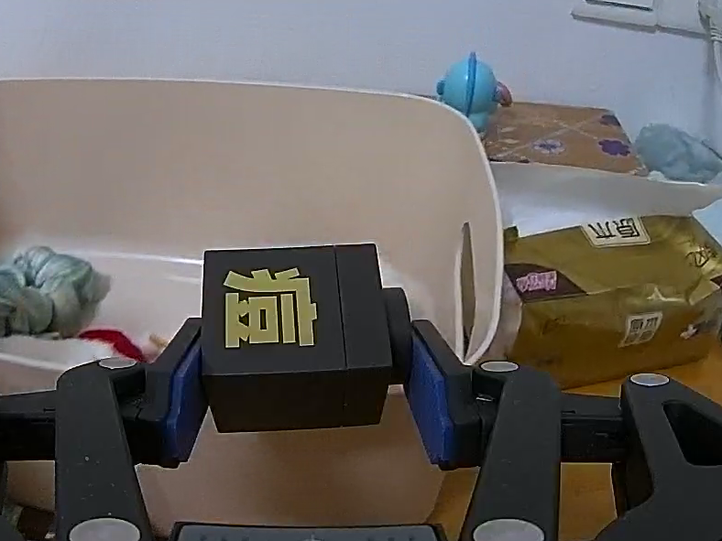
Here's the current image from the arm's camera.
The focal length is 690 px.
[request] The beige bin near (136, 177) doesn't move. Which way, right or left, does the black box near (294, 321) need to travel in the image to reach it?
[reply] left
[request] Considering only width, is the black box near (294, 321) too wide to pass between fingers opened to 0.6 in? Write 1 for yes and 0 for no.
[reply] 1
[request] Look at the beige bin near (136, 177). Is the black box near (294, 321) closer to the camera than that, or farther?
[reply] closer
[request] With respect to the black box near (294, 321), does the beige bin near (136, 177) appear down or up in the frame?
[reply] up
